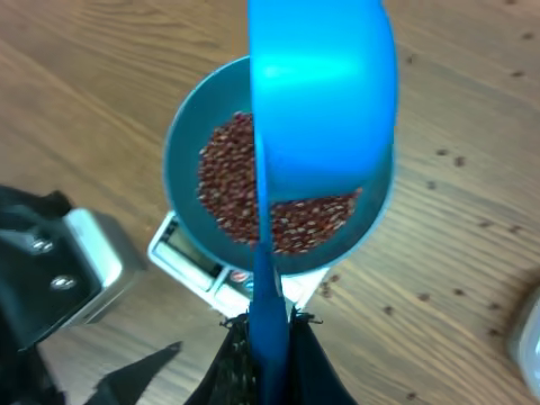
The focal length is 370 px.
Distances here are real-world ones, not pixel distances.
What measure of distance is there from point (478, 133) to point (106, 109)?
0.38 m

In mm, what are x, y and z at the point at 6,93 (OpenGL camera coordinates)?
(-295, 122, -415)

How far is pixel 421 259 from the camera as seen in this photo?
1.101 feet

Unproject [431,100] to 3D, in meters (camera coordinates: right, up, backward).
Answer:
(0.161, 0.102, -0.356)

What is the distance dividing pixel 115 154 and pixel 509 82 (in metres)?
0.41

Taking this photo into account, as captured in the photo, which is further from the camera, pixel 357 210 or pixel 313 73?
pixel 357 210

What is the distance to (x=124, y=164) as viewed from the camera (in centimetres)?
38.5

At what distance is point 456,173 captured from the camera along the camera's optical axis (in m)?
0.34

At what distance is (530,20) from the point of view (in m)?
0.36

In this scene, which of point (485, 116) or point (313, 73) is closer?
point (313, 73)

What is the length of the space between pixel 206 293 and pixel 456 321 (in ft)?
0.75

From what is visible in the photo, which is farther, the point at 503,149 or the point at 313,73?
the point at 503,149

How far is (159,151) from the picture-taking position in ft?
1.25

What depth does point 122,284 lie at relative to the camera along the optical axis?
0.533 ft

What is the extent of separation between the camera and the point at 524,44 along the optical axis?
35.4 centimetres

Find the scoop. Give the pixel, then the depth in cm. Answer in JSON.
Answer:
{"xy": [318, 101], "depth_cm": 9.5}

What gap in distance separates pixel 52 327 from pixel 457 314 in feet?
1.04

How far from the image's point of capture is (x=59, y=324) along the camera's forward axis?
0.15m
